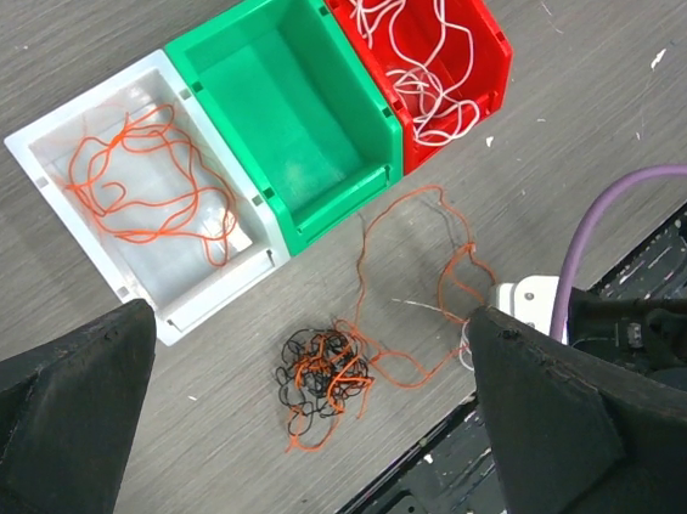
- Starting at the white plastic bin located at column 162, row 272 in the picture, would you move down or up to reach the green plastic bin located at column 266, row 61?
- Up.
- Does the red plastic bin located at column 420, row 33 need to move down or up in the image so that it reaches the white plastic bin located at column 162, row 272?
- Down.
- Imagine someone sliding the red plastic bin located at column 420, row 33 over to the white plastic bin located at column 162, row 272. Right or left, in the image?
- Left.
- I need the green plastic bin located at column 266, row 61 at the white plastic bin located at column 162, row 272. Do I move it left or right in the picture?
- Left.
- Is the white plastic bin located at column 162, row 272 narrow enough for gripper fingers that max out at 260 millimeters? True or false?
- True.
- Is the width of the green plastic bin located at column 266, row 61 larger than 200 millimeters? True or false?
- False.
